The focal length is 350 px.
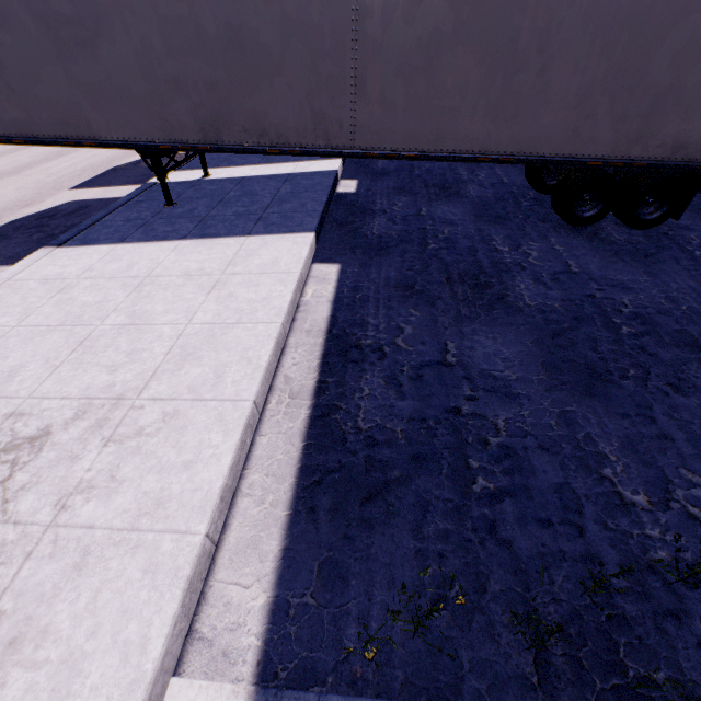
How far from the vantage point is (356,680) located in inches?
91.5

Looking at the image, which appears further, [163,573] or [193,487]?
[193,487]

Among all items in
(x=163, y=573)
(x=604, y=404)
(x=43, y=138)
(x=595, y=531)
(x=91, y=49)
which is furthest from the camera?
(x=43, y=138)

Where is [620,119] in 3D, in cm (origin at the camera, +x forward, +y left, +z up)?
(621, -478, 409)

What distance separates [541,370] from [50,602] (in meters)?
5.05

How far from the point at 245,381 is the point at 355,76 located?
5.77m

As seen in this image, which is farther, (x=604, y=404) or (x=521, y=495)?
(x=604, y=404)

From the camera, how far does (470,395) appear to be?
412 centimetres

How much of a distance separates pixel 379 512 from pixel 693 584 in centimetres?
231

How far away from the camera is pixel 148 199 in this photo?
8.59 m

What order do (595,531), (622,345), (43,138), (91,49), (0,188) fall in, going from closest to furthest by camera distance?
(595,531) → (622,345) → (91,49) → (43,138) → (0,188)

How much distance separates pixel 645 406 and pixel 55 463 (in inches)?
237

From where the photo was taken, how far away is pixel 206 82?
633 cm

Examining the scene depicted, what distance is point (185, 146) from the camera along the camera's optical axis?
704 centimetres

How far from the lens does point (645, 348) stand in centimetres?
470

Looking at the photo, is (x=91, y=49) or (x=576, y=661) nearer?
(x=576, y=661)

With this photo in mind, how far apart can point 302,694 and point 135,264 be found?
6.22 m

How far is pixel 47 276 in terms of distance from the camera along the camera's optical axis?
5.87m

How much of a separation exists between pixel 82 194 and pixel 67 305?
757 centimetres

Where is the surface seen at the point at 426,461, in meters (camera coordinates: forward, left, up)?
(3.50, -0.76, -1.11)

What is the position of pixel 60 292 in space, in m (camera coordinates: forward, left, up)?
(5.41, 4.47, 0.89)

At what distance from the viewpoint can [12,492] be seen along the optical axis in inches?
115

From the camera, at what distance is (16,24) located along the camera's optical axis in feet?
19.7
